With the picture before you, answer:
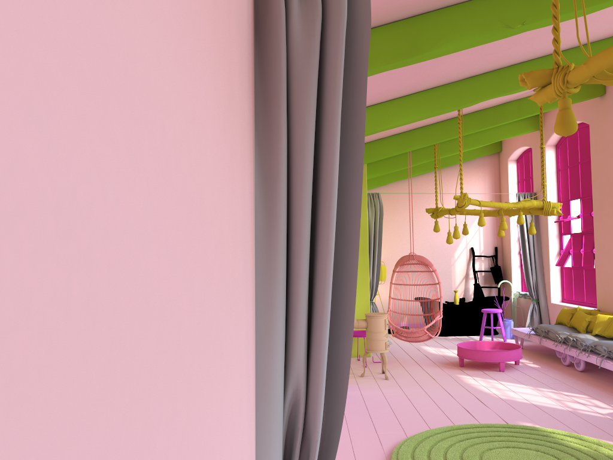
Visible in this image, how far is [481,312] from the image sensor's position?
10.4 meters

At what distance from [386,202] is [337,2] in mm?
10169

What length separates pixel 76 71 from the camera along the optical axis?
39 cm

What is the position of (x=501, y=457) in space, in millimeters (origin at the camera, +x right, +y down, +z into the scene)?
(1473, 1666, 4001)

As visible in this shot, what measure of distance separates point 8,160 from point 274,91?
1.52 meters

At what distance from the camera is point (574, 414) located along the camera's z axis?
205 inches

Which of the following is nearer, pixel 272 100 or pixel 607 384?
pixel 272 100

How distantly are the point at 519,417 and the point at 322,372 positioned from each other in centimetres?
420

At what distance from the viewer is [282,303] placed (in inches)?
66.0

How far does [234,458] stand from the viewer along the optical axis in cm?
114

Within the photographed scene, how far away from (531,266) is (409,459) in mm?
6816

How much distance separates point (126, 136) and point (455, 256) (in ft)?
38.6

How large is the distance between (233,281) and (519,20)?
10.5 ft

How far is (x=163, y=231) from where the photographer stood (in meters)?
0.62

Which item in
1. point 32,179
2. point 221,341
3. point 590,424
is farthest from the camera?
point 590,424

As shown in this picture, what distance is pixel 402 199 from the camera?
11781 mm

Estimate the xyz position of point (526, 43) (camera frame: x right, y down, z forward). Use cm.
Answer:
(204, -178, 492)

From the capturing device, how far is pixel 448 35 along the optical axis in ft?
11.5

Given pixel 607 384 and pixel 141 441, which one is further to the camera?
pixel 607 384

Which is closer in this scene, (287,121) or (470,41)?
(287,121)

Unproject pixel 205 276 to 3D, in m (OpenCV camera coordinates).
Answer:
(-0.16, 0.07, 0.86)

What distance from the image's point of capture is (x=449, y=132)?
758 centimetres

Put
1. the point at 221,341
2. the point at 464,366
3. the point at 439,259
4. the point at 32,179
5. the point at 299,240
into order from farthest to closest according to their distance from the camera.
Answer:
the point at 439,259 → the point at 464,366 → the point at 299,240 → the point at 221,341 → the point at 32,179
